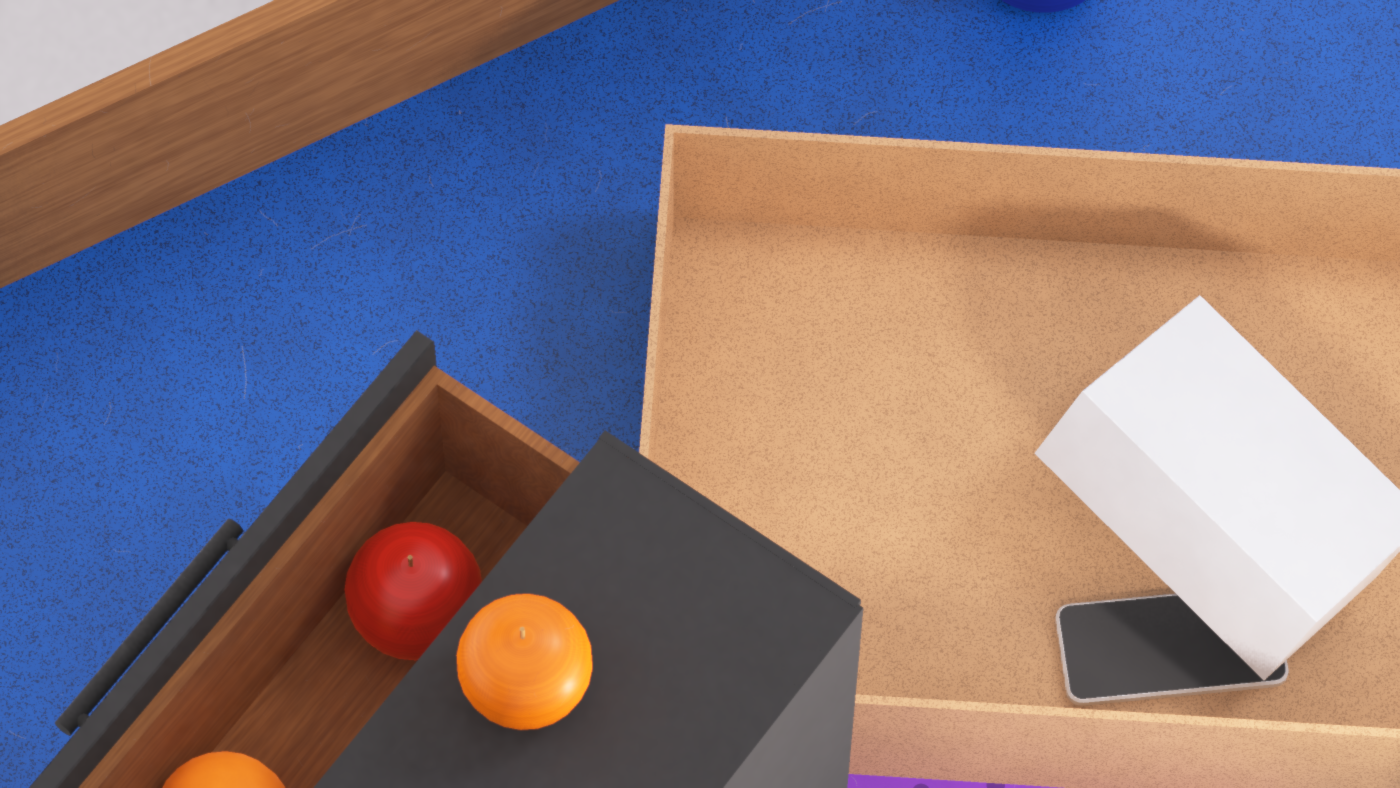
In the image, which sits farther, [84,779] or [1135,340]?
[1135,340]

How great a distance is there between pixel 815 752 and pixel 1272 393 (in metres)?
0.621

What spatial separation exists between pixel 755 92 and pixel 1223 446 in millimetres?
454

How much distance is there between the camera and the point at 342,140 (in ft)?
10.754

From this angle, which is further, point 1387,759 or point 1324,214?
point 1324,214

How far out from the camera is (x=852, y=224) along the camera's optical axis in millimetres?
3242

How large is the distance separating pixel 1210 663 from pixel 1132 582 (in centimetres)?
7.7

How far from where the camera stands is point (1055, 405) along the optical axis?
318.9cm

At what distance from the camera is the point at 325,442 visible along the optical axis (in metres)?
2.531

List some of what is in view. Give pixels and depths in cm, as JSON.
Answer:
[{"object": "phone", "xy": [1147, 652], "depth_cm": 310.2}]

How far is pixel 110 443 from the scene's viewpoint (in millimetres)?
3176

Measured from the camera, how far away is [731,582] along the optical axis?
8.165 ft

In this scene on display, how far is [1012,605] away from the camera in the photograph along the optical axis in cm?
312.5

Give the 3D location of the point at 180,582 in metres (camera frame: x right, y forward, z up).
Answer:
(-0.277, 2.564, -0.100)

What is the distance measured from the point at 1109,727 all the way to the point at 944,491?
251mm

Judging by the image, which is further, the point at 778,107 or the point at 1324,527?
the point at 778,107

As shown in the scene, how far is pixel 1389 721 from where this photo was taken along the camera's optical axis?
10.139ft

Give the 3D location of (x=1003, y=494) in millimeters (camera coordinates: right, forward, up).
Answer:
(199, 3160, -66)
